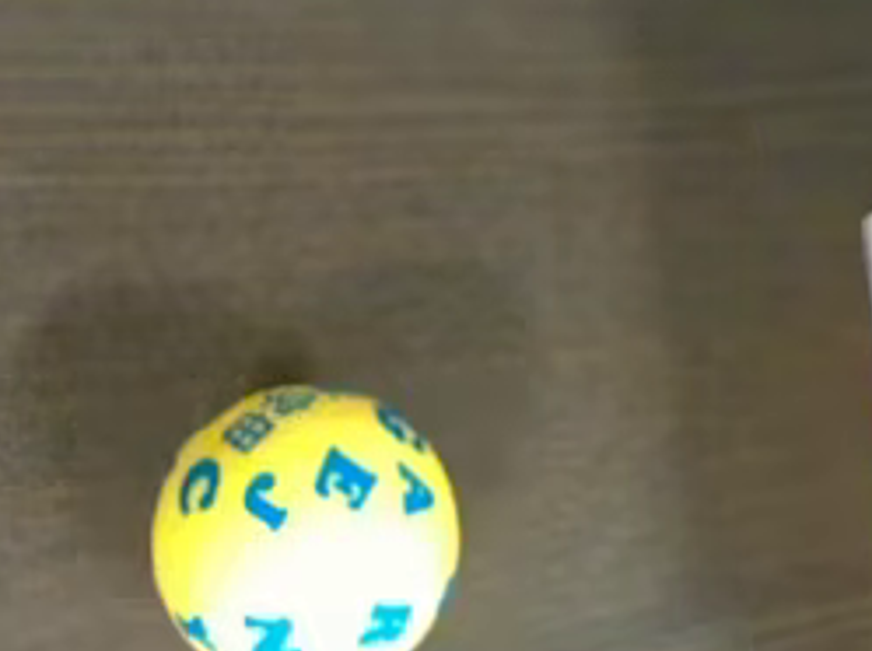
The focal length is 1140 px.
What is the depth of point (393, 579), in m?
0.23
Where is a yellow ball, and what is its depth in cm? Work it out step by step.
Position in the image: (302, 523)
Edge pixels: (196, 648), (414, 430)
Apparent size = √((414 - 196)² + (648 - 430)²) = 308 px
Real size ≈ 6.3 cm
Depth = focal length · real size / apparent size = 1140 · 6.3 / 308 = 23.3 cm
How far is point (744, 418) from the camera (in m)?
0.32
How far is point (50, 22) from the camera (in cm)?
29.8
